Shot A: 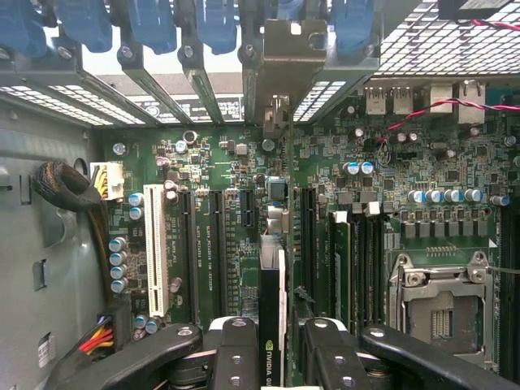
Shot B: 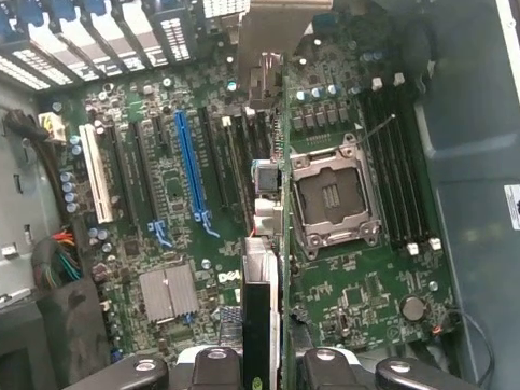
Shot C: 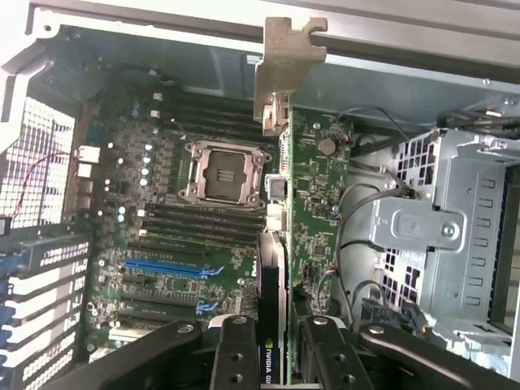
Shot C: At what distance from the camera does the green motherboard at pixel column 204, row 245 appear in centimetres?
37.3 cm.
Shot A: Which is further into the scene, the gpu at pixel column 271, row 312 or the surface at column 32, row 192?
The surface at column 32, row 192.
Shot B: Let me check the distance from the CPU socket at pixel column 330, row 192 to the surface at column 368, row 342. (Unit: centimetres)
13.9 cm.
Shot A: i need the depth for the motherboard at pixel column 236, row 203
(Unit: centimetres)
21.8 cm.
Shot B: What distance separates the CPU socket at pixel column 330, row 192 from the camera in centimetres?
38.0 cm.
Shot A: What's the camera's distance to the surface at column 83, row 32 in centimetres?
9.6 cm.
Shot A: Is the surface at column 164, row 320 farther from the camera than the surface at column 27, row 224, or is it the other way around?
The surface at column 164, row 320.
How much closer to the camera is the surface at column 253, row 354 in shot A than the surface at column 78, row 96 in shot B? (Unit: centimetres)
28.2 cm.
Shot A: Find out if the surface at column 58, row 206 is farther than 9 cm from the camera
Yes.
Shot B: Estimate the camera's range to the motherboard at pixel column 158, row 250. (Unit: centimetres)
37.2 cm.
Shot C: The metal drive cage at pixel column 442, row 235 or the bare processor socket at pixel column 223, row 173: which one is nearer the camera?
The metal drive cage.
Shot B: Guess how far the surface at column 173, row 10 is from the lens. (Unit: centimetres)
26.9 cm.
